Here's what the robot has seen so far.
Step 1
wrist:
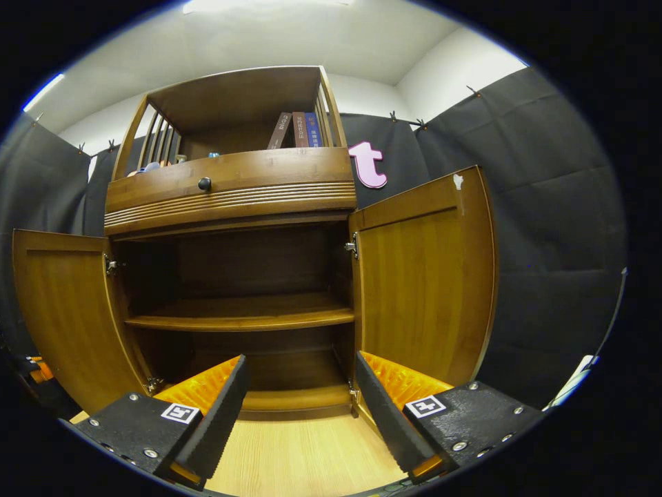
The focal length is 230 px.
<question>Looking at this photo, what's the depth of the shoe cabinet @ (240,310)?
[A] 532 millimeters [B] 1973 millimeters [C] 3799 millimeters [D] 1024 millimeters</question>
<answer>A</answer>
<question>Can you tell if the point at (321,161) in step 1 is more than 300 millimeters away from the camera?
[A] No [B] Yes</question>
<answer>B</answer>
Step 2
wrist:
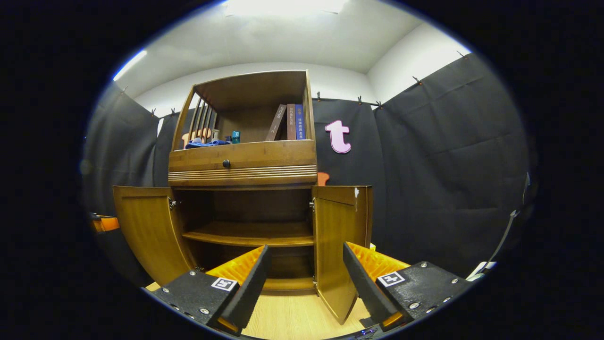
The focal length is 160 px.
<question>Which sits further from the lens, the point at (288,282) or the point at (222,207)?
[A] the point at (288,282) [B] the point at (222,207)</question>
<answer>B</answer>
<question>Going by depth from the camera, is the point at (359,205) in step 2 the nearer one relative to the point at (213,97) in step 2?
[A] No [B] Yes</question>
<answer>B</answer>
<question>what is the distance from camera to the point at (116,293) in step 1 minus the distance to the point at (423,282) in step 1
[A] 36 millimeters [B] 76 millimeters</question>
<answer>B</answer>
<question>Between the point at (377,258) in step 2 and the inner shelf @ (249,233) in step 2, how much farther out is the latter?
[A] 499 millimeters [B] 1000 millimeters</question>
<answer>A</answer>
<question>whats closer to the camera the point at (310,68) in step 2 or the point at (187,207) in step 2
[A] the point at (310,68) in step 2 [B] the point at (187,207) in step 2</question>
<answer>B</answer>
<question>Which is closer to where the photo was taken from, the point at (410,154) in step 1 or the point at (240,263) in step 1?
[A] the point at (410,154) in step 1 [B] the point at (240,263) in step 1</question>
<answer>B</answer>
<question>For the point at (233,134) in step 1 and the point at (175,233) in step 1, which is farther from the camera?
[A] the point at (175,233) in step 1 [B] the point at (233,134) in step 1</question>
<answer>B</answer>
